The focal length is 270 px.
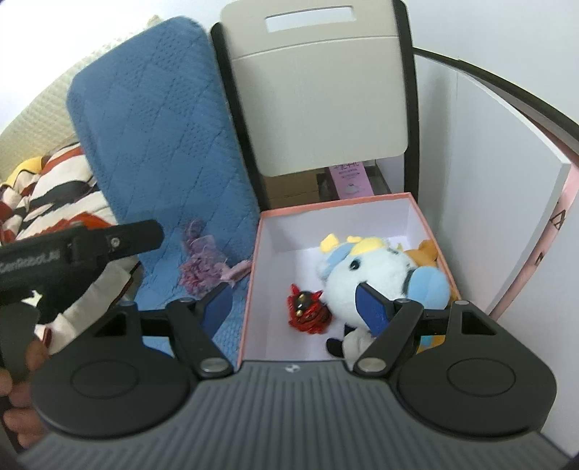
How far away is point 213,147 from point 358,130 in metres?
0.261

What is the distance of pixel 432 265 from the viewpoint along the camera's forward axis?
354mm

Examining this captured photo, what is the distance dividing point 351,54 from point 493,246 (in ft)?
1.309

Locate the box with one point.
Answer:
[253, 285]

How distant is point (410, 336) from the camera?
2.61 inches

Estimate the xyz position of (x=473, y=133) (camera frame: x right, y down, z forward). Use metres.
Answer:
(0.346, -0.161, 0.395)

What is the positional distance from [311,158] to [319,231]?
149 mm

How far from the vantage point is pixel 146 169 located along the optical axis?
45.6cm

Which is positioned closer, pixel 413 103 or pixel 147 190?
pixel 413 103

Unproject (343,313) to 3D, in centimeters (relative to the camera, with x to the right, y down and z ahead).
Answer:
(6.7, 11.8, 31.1)

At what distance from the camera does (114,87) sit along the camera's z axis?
365mm

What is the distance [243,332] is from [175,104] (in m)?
0.367

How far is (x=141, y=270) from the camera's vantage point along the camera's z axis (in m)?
0.631

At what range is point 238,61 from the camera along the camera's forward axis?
1.269 feet

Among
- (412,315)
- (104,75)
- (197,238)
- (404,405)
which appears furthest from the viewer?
(197,238)

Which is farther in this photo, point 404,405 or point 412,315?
point 412,315

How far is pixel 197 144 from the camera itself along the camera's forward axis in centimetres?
41.9

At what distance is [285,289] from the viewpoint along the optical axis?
501mm
